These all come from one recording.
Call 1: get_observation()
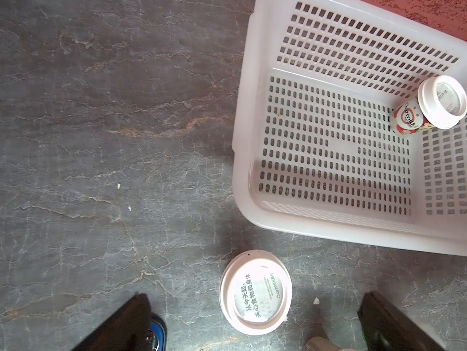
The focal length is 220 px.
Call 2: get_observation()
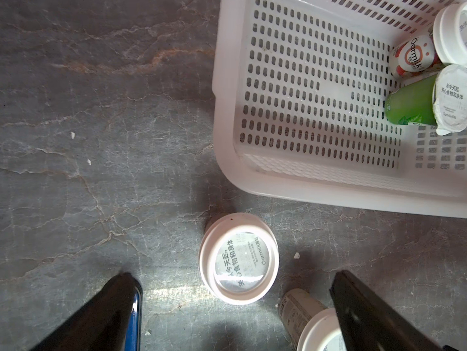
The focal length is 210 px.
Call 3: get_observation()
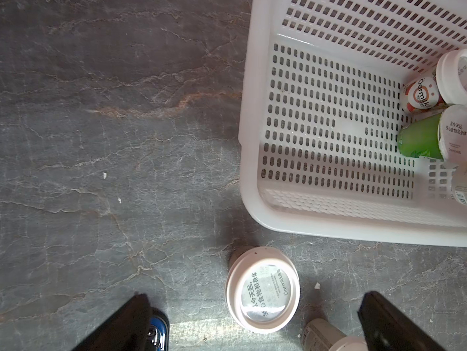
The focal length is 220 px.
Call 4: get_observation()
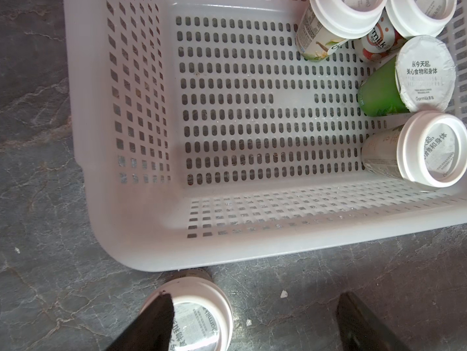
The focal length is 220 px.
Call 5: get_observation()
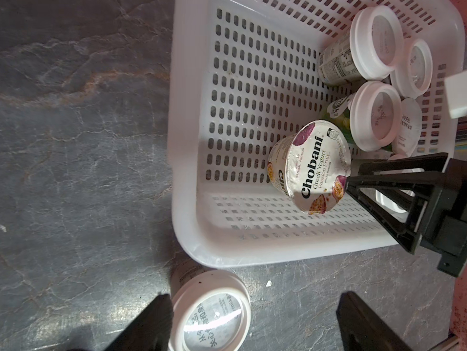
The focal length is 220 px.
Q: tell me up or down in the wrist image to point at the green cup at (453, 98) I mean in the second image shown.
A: Move the hand up.
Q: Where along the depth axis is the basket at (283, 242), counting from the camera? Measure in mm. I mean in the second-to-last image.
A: That's 149 mm.
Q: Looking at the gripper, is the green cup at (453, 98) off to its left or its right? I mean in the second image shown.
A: Right, that's it.
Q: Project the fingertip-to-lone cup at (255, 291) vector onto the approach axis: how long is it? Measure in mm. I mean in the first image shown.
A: About 86 mm along the axis.
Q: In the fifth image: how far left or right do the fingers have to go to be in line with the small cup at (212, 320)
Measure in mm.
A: My estimate is 37 mm left.
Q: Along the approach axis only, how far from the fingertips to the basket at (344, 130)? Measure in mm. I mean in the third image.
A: 249 mm.
